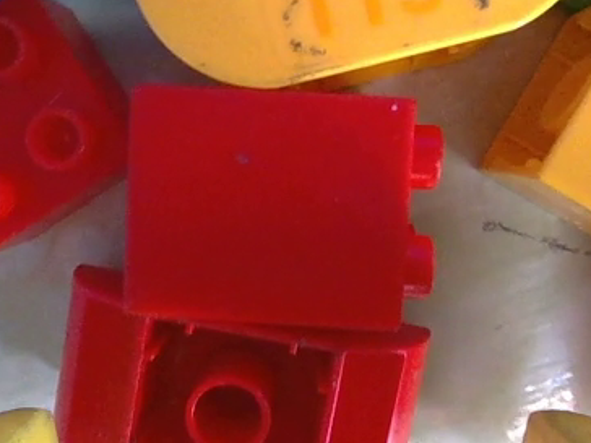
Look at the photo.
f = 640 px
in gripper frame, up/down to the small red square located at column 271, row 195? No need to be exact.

up 0.03 metres

